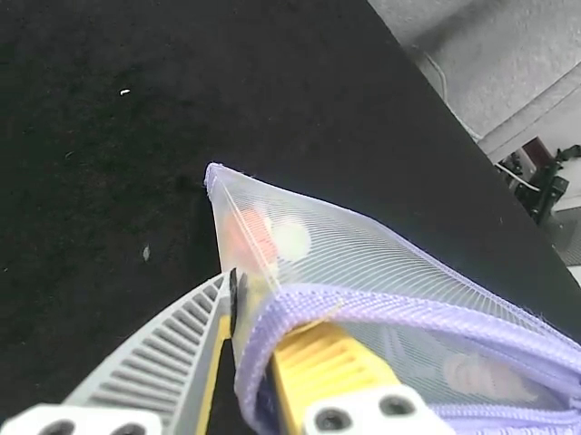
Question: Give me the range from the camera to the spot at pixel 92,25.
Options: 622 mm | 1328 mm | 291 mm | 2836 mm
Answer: 291 mm

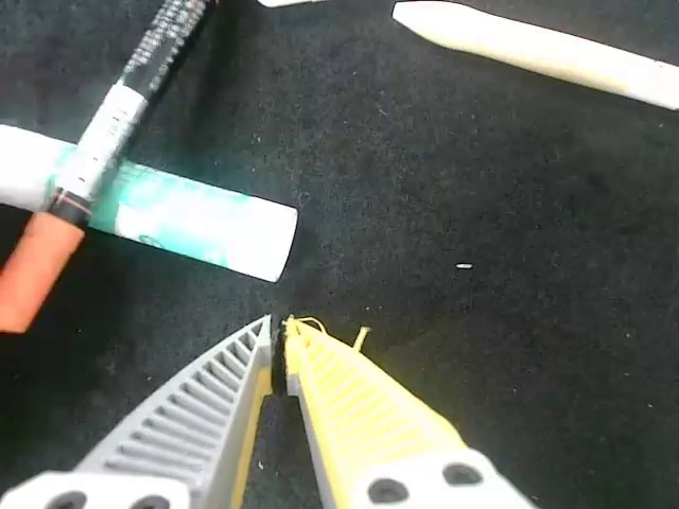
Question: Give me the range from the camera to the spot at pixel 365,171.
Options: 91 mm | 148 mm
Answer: 148 mm

